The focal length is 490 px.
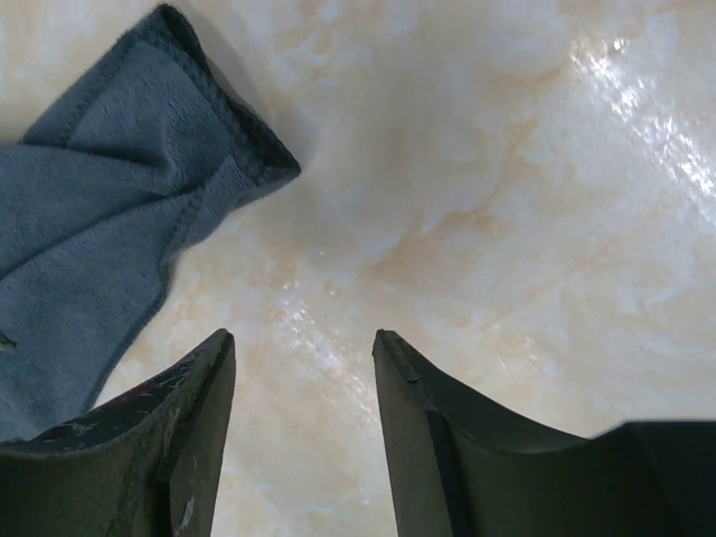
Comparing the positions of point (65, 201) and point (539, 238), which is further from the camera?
point (65, 201)

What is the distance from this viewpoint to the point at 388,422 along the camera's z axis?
0.400 ft

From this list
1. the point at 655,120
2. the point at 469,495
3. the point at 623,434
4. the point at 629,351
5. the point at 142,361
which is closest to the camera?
the point at 623,434

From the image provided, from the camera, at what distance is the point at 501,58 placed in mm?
150

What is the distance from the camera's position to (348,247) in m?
0.185

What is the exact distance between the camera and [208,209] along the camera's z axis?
0.596 feet

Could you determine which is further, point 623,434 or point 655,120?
point 655,120

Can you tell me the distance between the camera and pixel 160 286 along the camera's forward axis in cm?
21.1

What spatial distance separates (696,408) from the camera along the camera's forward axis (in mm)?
170

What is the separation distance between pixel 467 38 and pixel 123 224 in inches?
5.80

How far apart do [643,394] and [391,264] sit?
9.8 centimetres

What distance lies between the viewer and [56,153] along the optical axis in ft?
0.613

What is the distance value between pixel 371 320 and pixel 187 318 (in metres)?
0.089

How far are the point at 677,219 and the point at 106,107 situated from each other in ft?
0.662

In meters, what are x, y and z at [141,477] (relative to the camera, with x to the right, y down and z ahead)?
(-0.029, 0.028, 0.063)

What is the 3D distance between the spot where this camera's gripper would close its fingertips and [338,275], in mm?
47

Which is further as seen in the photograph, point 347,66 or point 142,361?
point 142,361

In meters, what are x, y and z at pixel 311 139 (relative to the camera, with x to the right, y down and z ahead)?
(-0.017, -0.047, 0.175)

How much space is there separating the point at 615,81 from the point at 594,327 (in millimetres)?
78

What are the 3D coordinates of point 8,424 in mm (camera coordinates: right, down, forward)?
(-206, 92, 267)

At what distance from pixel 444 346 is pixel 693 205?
0.090 m

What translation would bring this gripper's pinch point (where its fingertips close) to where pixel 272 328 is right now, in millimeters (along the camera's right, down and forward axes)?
(-22, 4, 59)

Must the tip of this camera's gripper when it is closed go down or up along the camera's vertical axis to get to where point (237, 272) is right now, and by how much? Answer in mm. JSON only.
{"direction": "up", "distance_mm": 20}

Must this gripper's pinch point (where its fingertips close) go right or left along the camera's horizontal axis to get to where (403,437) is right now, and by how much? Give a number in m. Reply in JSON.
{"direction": "right", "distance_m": 0.025}

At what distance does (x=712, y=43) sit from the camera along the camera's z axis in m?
0.136

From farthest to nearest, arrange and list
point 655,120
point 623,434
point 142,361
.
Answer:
point 142,361
point 655,120
point 623,434

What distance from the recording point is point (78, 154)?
18.6 cm
